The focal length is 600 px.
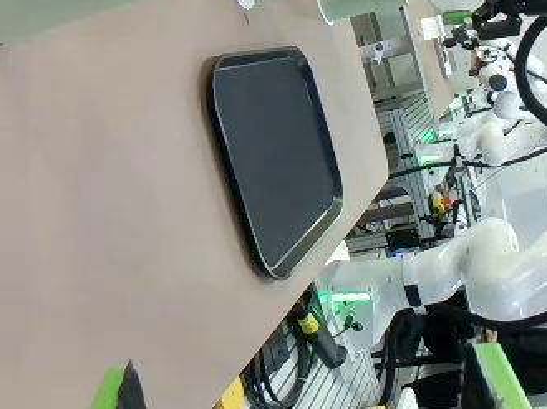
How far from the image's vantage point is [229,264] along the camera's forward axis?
1.977 ft

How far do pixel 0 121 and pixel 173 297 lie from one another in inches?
8.43

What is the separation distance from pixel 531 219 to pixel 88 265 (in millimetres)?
2524

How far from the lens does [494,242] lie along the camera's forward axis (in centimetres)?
108.3

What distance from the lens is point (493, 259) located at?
106.9 centimetres

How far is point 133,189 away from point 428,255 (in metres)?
0.817

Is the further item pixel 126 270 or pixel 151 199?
pixel 151 199

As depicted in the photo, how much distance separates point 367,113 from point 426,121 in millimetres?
1774

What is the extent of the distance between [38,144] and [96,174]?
62mm

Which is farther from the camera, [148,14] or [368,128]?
[368,128]

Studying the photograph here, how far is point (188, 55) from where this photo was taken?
59.5 centimetres

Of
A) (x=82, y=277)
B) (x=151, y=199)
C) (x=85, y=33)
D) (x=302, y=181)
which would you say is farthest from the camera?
(x=302, y=181)

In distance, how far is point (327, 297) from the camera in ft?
3.808

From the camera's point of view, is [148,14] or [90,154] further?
[148,14]

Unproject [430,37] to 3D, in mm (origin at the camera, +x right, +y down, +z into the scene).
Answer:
(705, -752, 2578)

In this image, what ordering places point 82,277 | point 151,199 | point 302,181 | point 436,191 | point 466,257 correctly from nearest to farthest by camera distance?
point 82,277
point 151,199
point 302,181
point 466,257
point 436,191

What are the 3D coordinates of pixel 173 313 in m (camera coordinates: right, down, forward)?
(-0.085, 0.093, 0.501)

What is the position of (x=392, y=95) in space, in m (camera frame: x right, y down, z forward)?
(0.587, -0.541, 2.914)

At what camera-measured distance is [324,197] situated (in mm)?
871

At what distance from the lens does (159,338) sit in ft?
1.570

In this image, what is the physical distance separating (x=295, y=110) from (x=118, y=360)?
1.631 feet

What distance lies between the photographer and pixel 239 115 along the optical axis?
0.673 metres

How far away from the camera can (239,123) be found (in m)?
0.669
